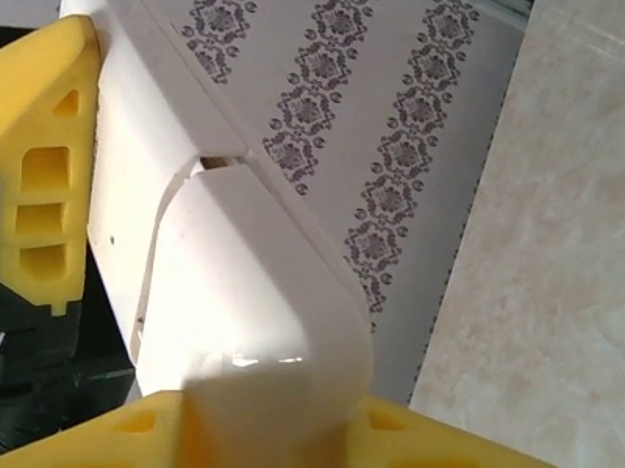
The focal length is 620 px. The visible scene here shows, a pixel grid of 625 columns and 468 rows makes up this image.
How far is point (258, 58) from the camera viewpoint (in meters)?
0.709

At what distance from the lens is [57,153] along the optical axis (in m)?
0.128

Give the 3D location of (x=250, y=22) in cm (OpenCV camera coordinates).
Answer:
(-7.3, -25.0, 70.8)

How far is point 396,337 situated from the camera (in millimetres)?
740

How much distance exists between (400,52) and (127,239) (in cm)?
70.4

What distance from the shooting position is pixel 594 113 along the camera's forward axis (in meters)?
0.556

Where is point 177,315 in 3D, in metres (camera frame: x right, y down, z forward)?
(-0.020, 0.012, 0.092)

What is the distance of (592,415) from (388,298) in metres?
0.321

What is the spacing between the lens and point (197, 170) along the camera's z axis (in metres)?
0.092

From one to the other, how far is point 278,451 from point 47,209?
81mm

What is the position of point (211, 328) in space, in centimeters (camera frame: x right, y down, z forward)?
(-1.3, 1.3, 8.2)

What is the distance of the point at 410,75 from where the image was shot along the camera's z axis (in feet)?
2.507

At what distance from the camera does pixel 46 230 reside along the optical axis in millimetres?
131

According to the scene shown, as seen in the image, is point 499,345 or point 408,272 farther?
point 408,272

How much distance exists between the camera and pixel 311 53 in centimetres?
72.8

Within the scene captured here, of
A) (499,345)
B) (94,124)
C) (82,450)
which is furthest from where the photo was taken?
(499,345)

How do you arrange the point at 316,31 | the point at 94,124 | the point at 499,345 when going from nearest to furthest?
the point at 94,124
the point at 499,345
the point at 316,31

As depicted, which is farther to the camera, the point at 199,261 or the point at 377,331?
the point at 377,331

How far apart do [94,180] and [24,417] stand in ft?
0.331

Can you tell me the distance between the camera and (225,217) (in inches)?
3.33

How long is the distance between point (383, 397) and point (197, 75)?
66.6cm

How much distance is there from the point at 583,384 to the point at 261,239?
435 millimetres

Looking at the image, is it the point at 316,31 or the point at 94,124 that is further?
the point at 316,31
